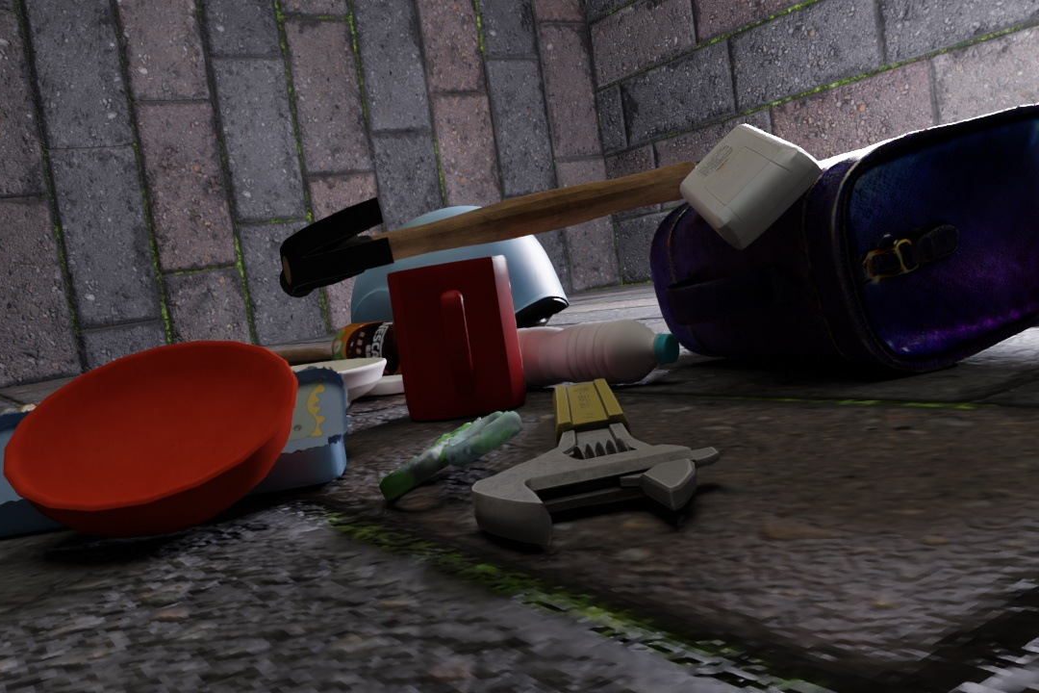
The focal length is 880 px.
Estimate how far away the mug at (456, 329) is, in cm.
57.1
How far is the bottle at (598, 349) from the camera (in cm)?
61.4
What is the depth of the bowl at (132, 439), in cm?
37.8
